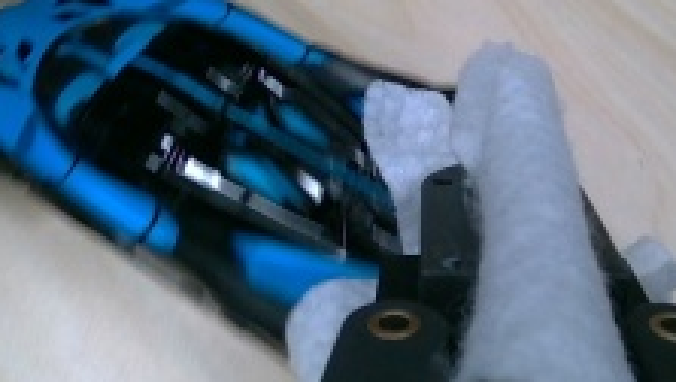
distance from camera to the spot at pixel <143, 195>: 15 cm.
closest to lens, the spot at pixel <210, 259> or the spot at pixel <365, 271>: The spot at pixel <365, 271>.
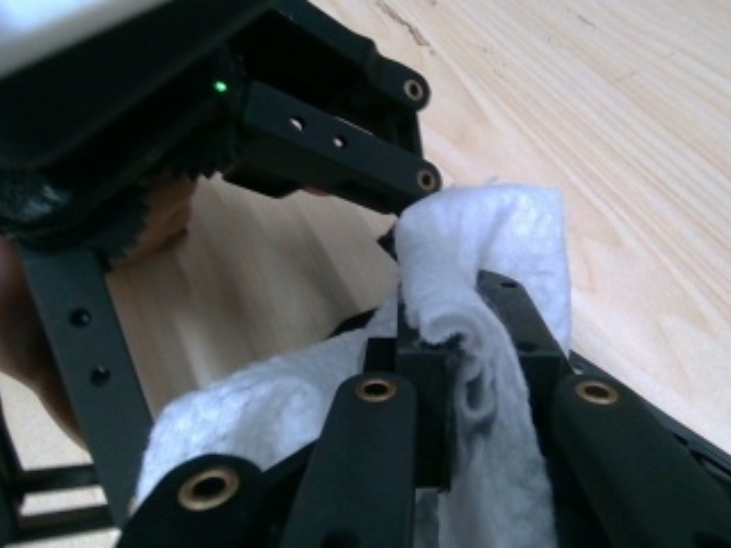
distance from camera to the spot at pixel <7, 512>: 8 cm.
